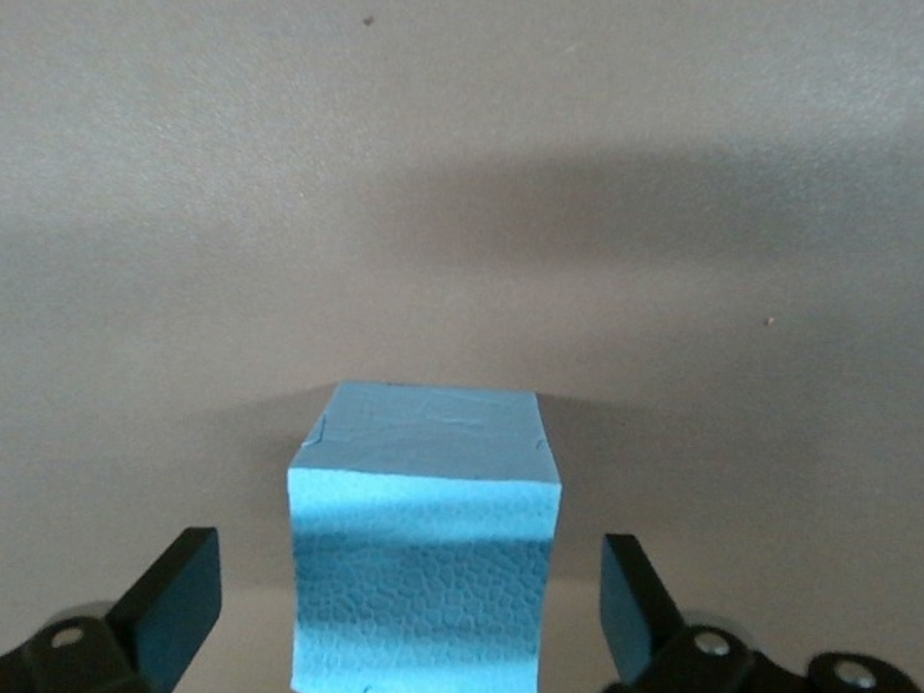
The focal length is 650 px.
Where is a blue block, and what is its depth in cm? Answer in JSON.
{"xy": [417, 580], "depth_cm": 13.8}
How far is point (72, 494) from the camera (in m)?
0.20
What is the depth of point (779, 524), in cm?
20.1
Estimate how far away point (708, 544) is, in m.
0.20
